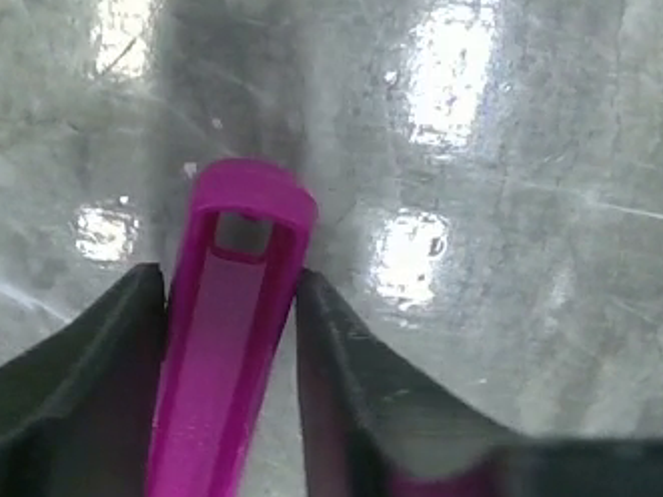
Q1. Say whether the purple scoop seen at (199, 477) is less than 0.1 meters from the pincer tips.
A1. Yes.

